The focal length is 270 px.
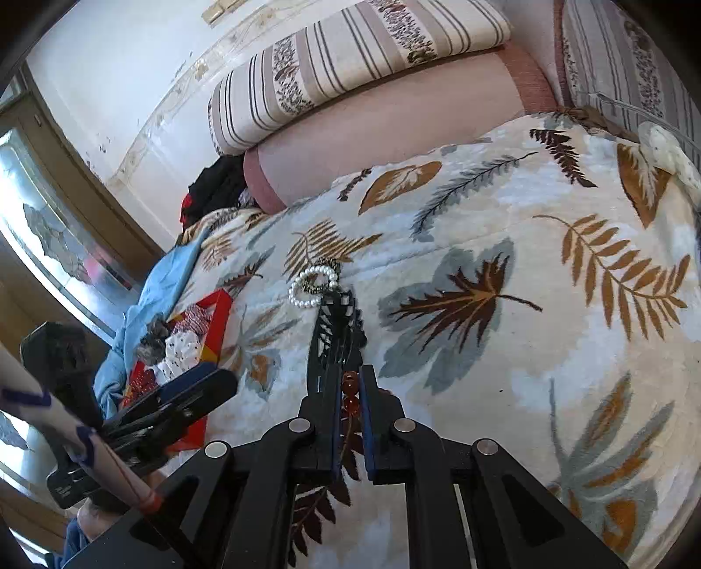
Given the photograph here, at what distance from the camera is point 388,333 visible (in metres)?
0.24

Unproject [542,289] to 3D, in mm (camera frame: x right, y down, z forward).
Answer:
(160, -10, 177)

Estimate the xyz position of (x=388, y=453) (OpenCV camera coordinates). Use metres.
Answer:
(0.012, 0.043, 0.068)

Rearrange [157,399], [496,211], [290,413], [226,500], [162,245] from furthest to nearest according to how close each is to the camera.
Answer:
[162,245] → [496,211] → [290,413] → [157,399] → [226,500]

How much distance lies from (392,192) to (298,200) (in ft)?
0.94

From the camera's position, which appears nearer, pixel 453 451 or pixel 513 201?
pixel 453 451

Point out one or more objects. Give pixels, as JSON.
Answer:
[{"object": "red bead bracelet", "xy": [349, 394]}, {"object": "dark patterned ring", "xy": [323, 288]}]

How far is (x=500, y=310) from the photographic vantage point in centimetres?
19.2

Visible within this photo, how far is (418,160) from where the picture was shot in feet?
1.44

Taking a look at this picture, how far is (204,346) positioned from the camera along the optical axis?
1.055ft

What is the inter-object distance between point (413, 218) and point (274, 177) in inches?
17.08

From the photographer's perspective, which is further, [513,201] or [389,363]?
[513,201]

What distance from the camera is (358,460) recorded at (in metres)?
0.17

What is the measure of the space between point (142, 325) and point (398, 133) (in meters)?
0.79

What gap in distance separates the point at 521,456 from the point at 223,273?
1.852ft

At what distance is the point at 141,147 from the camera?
79.4 centimetres

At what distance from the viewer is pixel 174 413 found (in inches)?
4.43

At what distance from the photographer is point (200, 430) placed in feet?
0.84
